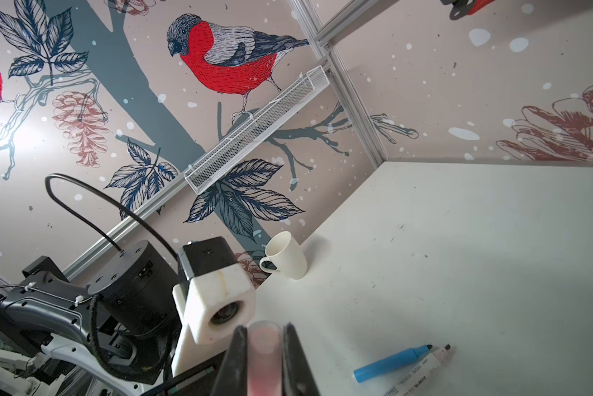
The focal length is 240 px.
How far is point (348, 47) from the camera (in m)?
0.681
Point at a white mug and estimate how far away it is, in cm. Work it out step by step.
Pixel: (283, 250)
Opposite edges: (281, 273), (291, 233)
Span in the image = √((291 − 281)² + (273 − 233)²) = 41 px
True span ≈ 10.0 cm
Distance from the camera = focal length × true span / span in the image = 240 × 10.0 / 41 = 58.5 cm
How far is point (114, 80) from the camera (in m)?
0.589
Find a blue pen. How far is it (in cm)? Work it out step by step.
Pixel: (407, 357)
Opposite edges: (354, 376), (430, 349)
Span in the image = √((430 − 354)² + (376 − 349)²) = 81 px
True span ≈ 11.4 cm
Distance from the camera = focal length × true span / span in the image = 240 × 11.4 / 81 = 33.8 cm
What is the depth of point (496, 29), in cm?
42.2
